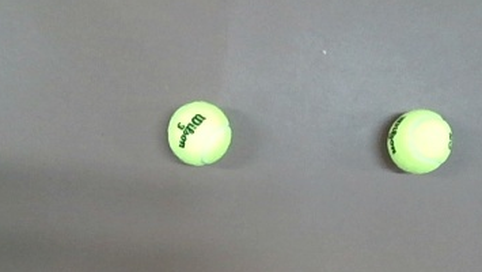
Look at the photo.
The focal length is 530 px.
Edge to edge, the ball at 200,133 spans 6.5 cm.
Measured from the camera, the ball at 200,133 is 54.1 cm away.
